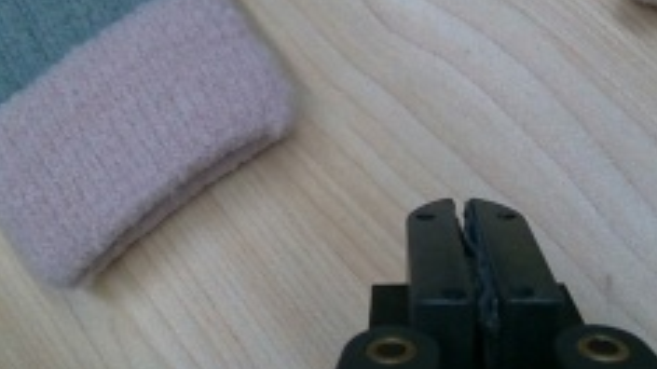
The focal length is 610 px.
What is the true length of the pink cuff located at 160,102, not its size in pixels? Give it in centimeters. About 8.1 centimetres
